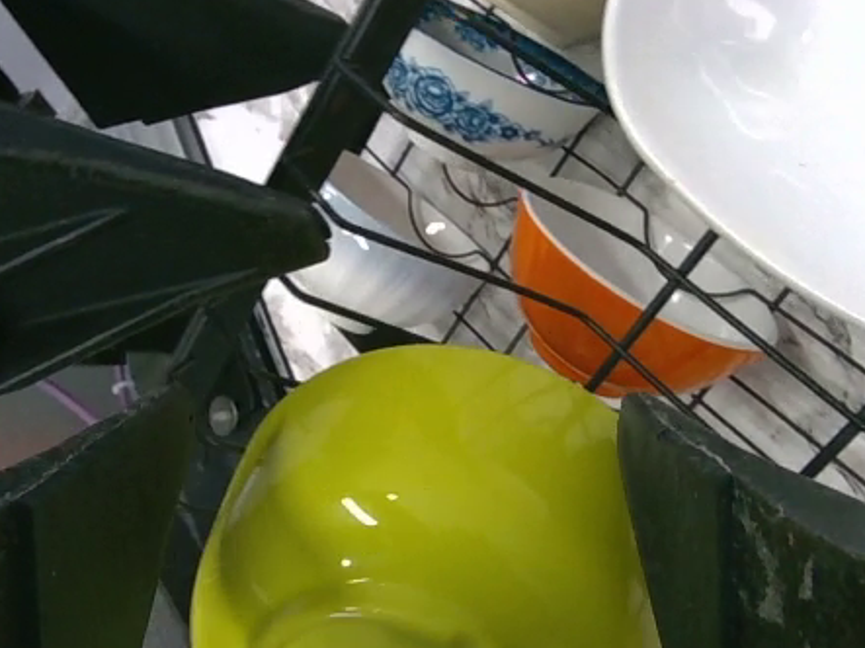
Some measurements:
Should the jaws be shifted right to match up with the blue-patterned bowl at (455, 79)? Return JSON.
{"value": true}
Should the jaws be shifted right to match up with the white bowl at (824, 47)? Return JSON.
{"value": true}
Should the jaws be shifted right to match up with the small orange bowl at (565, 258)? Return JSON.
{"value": true}
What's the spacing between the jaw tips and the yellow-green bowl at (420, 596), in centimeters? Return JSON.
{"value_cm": 3.9}
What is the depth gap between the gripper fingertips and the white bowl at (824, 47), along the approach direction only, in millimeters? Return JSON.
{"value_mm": 42}
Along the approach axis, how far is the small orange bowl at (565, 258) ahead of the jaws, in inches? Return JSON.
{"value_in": 4.4}
